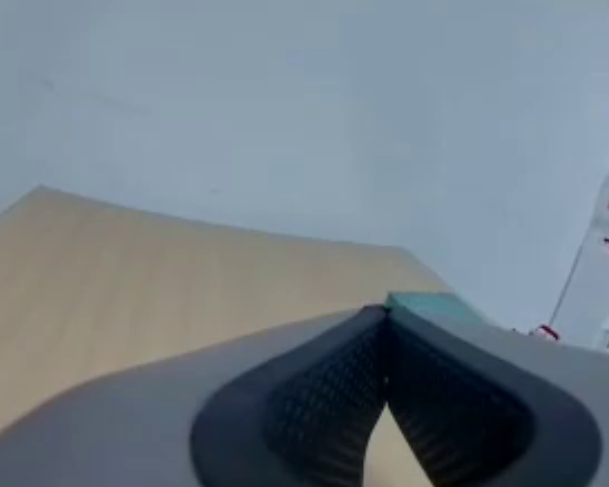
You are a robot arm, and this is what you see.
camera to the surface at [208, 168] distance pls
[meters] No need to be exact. ~0.83 metres.
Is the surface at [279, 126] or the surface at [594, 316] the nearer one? The surface at [279, 126].
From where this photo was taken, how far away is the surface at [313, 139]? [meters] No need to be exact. ~0.86 metres.
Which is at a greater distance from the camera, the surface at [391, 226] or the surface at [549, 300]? The surface at [549, 300].
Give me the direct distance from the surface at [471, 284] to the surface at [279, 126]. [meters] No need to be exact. ~0.99 metres.
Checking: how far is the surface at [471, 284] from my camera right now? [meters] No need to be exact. ~1.29 metres.
